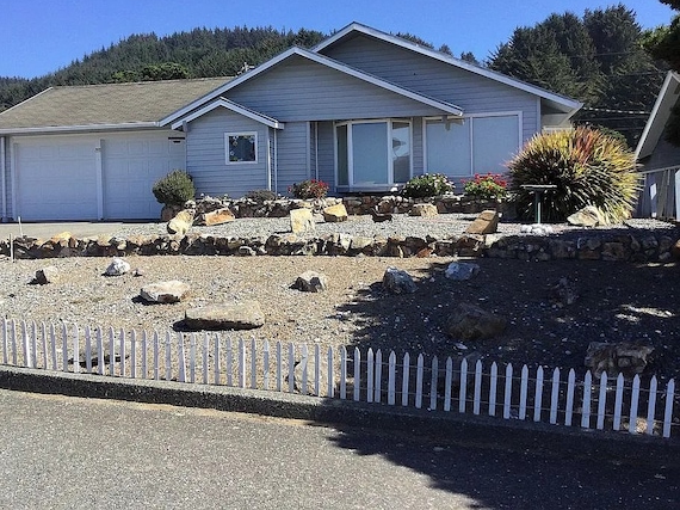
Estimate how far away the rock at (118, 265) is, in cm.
922.7
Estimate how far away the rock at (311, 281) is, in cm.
780.1
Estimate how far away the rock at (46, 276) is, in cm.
910.2
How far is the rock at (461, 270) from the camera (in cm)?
783.2
